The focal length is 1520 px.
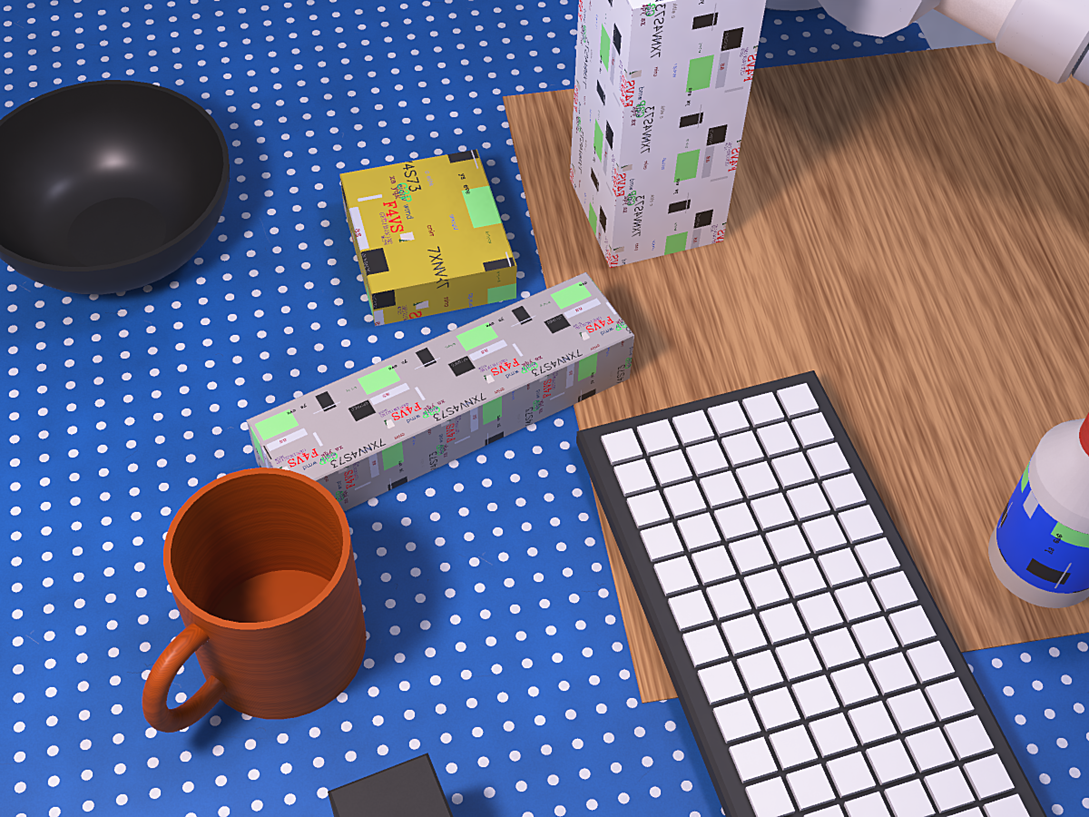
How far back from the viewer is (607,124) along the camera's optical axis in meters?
0.78

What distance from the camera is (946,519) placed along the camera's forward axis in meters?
0.75

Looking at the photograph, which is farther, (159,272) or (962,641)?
(159,272)

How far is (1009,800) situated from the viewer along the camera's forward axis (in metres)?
0.65

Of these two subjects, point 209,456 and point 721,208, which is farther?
point 721,208

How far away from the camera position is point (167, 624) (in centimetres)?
71.2

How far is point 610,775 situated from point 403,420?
19.4cm

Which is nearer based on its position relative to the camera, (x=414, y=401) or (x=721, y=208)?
(x=414, y=401)

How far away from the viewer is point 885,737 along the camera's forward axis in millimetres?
670

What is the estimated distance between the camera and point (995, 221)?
34.13 inches

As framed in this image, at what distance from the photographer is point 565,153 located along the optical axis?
0.89m

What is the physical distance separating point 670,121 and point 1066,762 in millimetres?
356

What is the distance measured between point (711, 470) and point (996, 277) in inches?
8.68

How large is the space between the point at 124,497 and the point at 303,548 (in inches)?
4.23

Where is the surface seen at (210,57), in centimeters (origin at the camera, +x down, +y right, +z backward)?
(-21.5, -20.4, -93.1)

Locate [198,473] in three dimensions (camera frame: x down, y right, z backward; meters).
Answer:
(0.032, -0.173, -0.760)

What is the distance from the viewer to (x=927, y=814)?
0.65m
